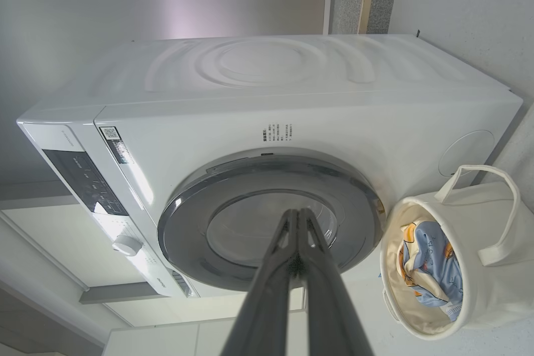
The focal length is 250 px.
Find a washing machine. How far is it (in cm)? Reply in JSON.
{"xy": [208, 133], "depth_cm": 37.9}
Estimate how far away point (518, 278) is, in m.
0.35
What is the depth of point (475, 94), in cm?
42.5
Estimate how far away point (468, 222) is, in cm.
39.4
